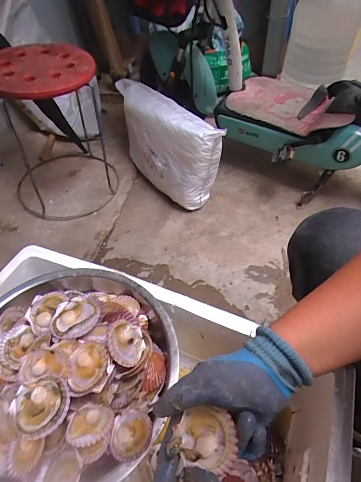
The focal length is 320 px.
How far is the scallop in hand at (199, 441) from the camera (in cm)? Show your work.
Edges: (217, 408), (218, 476)
Actual size ≈ 6.9 cm
Size in pixels = √((218 - 217)² + (476 - 408)²) = 68 px
Distance from the camera = focal length × actual size / size in pixels = 320 × 6.9 / 68 = 32.5 cm
